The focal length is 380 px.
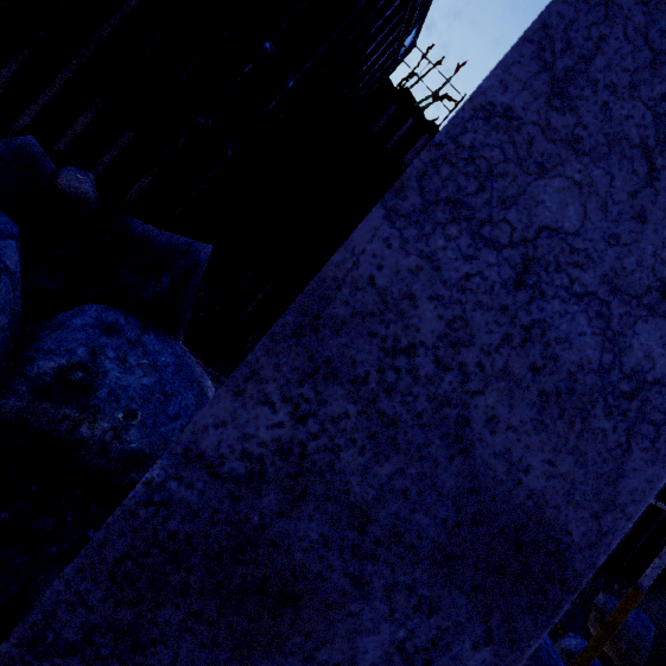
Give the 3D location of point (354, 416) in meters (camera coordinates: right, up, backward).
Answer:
(0.03, -0.11, -0.52)

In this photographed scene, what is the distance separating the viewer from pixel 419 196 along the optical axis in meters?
0.52

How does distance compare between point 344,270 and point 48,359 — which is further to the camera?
point 48,359

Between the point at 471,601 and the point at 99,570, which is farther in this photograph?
the point at 471,601

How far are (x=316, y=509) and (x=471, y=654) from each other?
0.32 meters

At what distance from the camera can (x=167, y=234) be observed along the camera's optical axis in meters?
3.82

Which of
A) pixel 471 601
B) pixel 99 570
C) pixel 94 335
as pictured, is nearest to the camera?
pixel 99 570

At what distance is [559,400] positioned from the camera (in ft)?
1.77

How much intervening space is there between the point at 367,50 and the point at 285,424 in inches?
325

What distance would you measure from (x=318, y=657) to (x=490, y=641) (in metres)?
0.25

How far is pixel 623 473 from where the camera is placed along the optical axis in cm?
55

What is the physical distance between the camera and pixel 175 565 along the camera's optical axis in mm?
516

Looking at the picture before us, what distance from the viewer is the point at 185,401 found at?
10.9ft

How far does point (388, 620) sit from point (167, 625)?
0.99 feet

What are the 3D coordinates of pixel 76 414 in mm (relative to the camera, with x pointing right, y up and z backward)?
(-1683, -541, -2597)

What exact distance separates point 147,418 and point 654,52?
3.20m

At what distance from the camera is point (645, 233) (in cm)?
54

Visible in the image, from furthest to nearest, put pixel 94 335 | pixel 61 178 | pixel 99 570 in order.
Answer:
1. pixel 61 178
2. pixel 94 335
3. pixel 99 570

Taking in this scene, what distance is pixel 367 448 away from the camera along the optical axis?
0.53 m

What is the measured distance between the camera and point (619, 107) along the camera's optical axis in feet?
1.73

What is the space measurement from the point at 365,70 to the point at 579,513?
918cm

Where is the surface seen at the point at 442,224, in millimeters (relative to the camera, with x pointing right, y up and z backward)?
(153, 150, -519)

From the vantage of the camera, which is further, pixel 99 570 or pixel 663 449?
pixel 663 449
